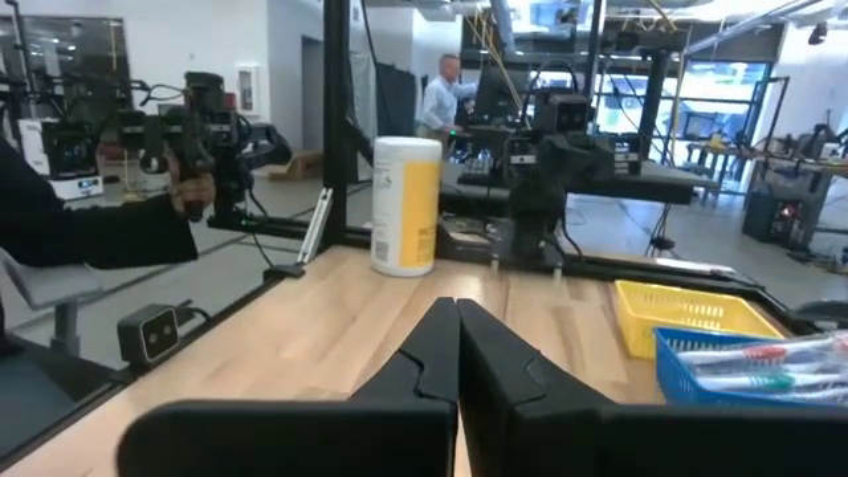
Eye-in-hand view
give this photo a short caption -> robot gripper over a workbench
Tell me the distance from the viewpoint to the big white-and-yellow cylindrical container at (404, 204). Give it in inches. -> 25.9 in
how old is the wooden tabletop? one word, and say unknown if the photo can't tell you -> unknown
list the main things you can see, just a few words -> black gripper, cylindrical container, two baskets, wrapped toothbrushes, robot arms, people
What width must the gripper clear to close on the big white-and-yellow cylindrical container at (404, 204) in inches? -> 4.0 in
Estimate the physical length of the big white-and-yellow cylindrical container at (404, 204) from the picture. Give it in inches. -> 8.5 in
